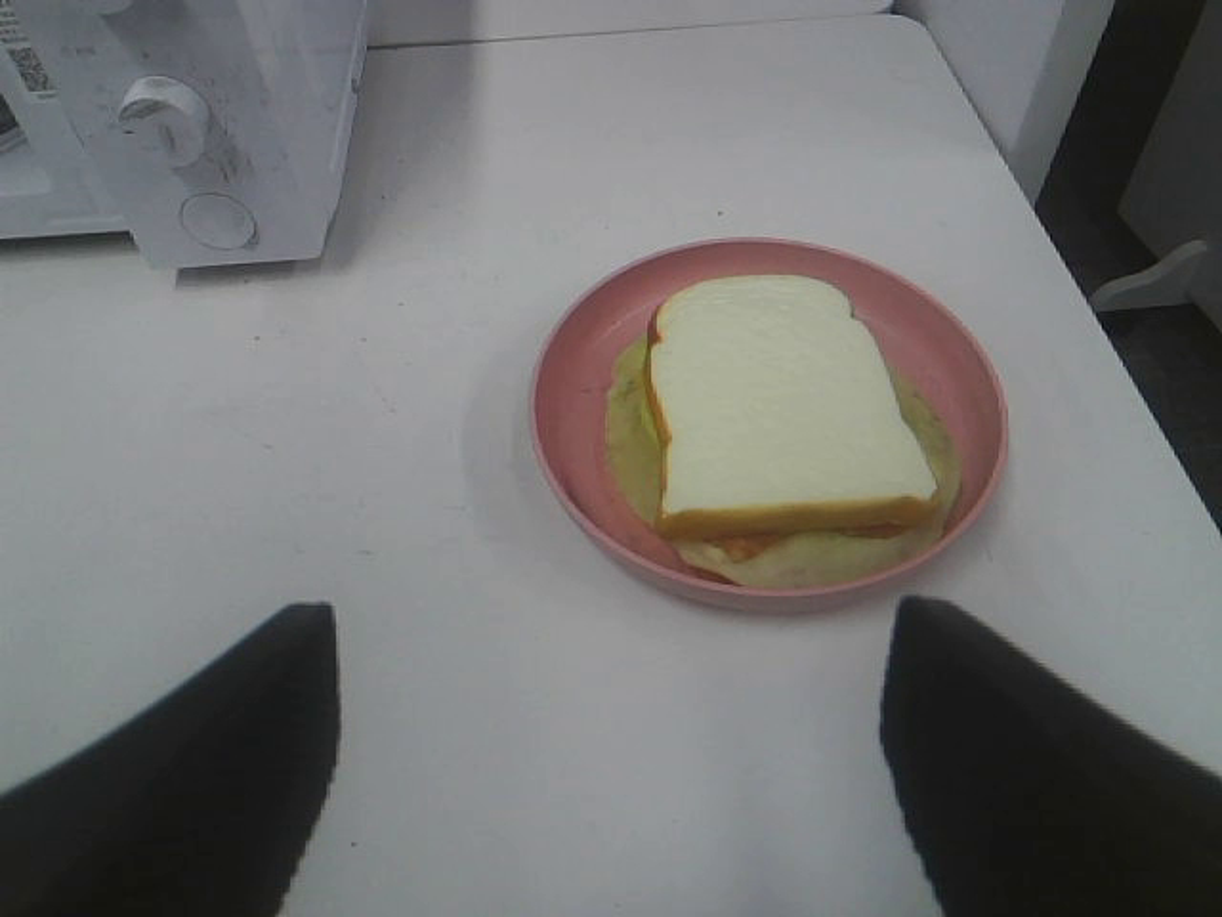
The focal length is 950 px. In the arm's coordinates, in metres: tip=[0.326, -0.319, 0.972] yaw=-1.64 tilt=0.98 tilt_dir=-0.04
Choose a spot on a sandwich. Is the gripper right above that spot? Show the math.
Sandwich: pixel (785, 411)
Going straight down, the gripper lands: below the picture
Offset right in the picture ≈ 0.071 m
Offset up in the picture ≈ 0.185 m
Picture right, in the arm's axes = (cos(yaw), sin(yaw)) = (cos(-1.64), sin(-1.64)) = (-0.069, -0.998)
Picture up, in the arm's axes = (-sin(yaw), cos(yaw)) = (0.998, -0.069)
Move = offset right * picture right + offset up * picture up = 0.071 * (-0.069, -0.998) + 0.185 * (0.998, -0.069) = (0.180, -0.084) m
Goal = tip + move = (0.326, -0.319) + (0.180, -0.084) = (0.506, -0.403) m
Distance to move = sqrt(0.180^2 + (-0.084)^2) = 0.199 m
Lined up (within 0.02 m)? 0.199 >= 0.02, so no
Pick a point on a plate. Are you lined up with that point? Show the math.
Plate: pixel (575, 392)
Going straight down, the gripper lands: below the picture
Offset right in the picture ≈ -0.017 m
Offset up in the picture ≈ 0.232 m
Picture right, in the arm's axes = (cos(yaw), sin(yaw)) = (cos(-1.64), sin(-1.64)) = (-0.069, -0.998)
Picture up, in the arm's axes = (-sin(yaw), cos(yaw)) = (0.998, -0.069)
Move = offset right * picture right + offset up * picture up = -0.017 * (-0.069, -0.998) + 0.232 * (0.998, -0.069) = (0.233, 0.001) m
Goal = tip + move = (0.326, -0.319) + (0.233, 0.001) = (0.559, -0.318) m
Distance to move = sqrt(0.233^2 + 0.001^2) = 0.233 m
Lined up (within 0.02 m)? 0.233 >= 0.02, so no
